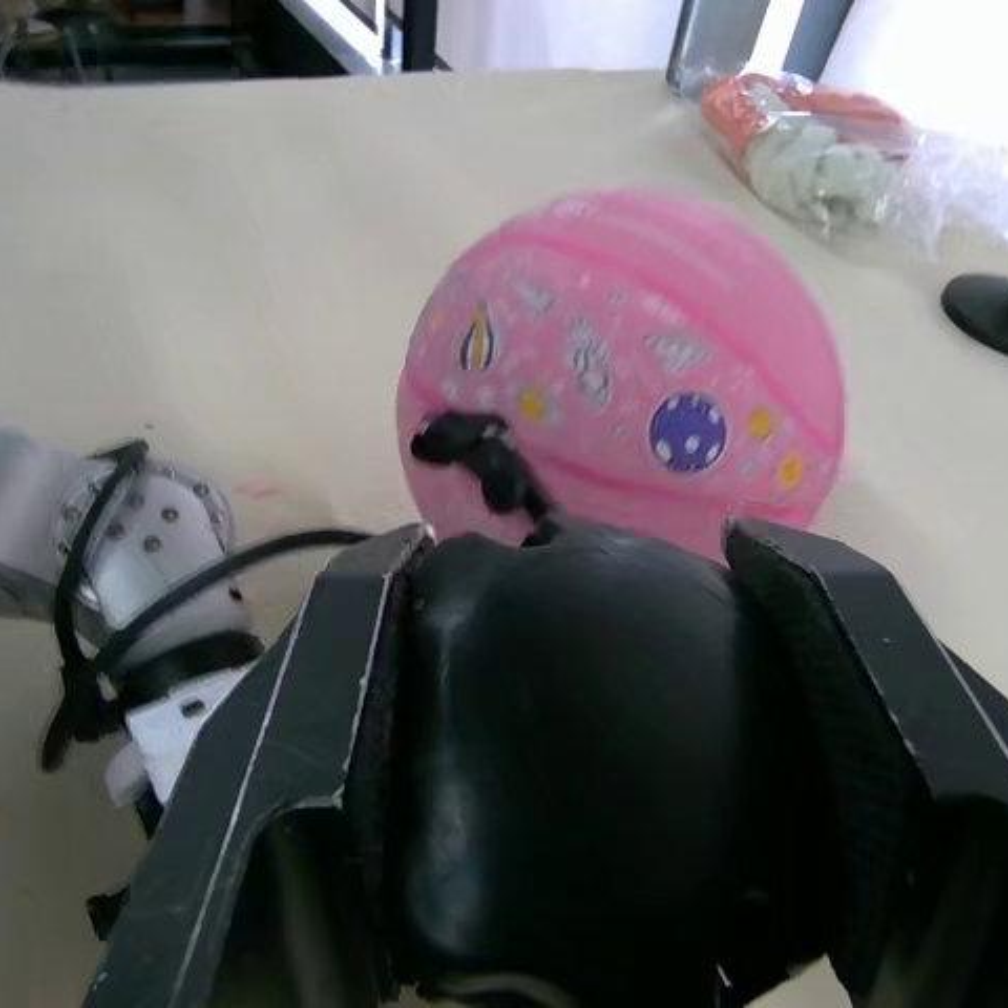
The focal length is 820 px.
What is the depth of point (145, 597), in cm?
25.7
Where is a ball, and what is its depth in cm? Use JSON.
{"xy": [652, 351], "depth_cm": 26.3}
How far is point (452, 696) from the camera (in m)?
0.069
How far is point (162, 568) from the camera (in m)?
0.262
